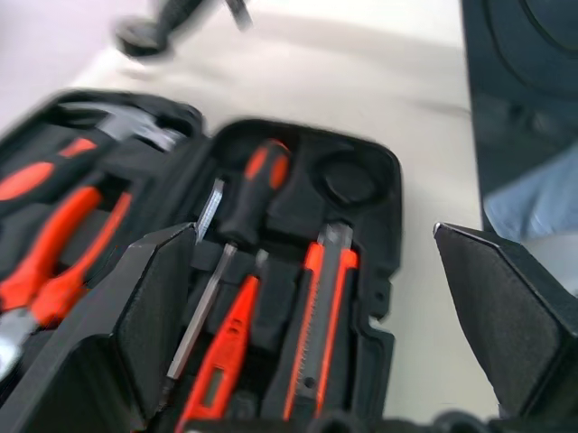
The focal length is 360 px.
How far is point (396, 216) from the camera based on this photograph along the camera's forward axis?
0.716ft

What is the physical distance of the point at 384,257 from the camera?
20.1 cm

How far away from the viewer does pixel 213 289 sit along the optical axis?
7.63 inches

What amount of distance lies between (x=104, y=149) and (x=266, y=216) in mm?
130

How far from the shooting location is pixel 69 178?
0.775ft

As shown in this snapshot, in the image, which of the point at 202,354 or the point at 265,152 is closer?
the point at 202,354

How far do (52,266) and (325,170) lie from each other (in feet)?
0.58

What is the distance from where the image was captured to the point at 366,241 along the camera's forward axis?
21.0 centimetres

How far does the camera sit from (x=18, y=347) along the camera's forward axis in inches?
6.73

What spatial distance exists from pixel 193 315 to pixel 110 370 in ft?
0.42

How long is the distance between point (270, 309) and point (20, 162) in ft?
0.68

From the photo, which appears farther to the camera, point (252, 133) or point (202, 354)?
point (252, 133)

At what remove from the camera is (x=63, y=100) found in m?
0.28

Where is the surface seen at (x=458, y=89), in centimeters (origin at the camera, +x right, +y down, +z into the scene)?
(16.2, -12.2, 33.8)

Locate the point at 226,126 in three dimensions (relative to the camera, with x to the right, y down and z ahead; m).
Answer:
(-0.046, -0.067, 0.264)

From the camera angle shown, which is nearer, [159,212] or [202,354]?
[202,354]

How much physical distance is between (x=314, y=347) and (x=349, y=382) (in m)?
0.02

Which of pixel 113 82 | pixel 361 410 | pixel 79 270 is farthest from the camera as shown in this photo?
pixel 113 82

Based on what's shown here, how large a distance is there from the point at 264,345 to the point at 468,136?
24.2 centimetres

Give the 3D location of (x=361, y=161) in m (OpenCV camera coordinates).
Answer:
(0.052, -0.040, 0.255)

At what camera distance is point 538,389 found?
63 mm

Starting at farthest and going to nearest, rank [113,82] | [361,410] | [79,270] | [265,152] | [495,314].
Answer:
[113,82] > [265,152] > [79,270] > [361,410] > [495,314]

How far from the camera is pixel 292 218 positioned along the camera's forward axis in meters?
0.22
